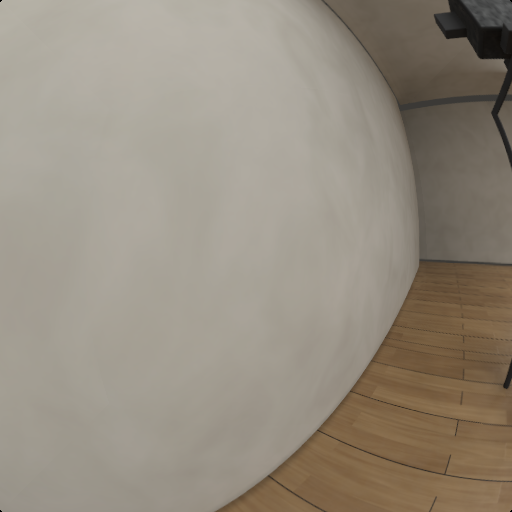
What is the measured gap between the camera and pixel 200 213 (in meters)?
0.38

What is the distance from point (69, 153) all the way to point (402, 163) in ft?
8.86

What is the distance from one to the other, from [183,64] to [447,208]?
4483 millimetres

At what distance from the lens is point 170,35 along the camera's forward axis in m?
0.27

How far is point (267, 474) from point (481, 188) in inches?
187.29

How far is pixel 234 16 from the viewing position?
14.65 inches

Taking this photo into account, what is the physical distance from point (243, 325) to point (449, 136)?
470.7cm

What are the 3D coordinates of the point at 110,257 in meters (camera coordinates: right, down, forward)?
(-0.218, 0.002, 0.275)

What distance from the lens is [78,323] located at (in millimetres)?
237

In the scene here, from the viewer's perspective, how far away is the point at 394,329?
1490 millimetres

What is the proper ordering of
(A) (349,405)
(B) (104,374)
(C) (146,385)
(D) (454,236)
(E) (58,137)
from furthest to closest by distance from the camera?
(D) (454,236) > (A) (349,405) > (C) (146,385) > (B) (104,374) > (E) (58,137)

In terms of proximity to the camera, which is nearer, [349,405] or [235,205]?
[235,205]

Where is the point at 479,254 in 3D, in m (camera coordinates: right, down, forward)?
(4.079, -0.027, 2.457)

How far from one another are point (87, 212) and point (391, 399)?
140.9 centimetres

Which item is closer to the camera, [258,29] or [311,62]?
[258,29]

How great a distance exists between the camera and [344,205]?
0.76 meters

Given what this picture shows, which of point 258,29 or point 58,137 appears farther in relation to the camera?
point 258,29

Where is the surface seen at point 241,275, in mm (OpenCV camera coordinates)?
(-30, 40, 446)

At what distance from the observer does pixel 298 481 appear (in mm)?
512

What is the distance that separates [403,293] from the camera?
6.108ft

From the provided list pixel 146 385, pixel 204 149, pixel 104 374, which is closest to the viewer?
pixel 104 374

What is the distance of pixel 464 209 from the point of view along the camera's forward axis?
8.435 ft

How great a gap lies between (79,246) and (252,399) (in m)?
0.52
